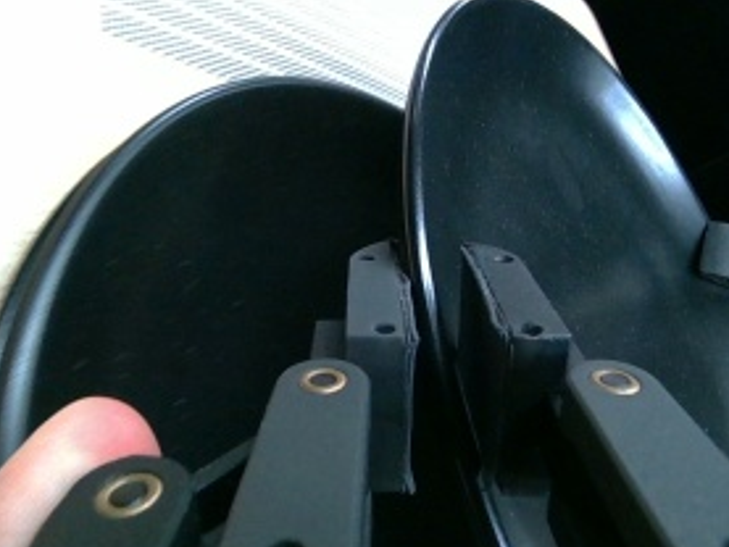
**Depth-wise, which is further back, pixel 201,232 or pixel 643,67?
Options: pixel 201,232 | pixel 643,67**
pixel 643,67

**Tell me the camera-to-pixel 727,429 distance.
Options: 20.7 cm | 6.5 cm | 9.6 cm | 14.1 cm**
20.7 cm

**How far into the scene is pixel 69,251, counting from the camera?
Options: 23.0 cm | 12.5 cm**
12.5 cm

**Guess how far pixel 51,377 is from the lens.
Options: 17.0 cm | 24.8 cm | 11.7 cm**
11.7 cm

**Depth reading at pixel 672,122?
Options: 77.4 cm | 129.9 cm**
129.9 cm

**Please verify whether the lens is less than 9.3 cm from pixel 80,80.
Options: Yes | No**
No

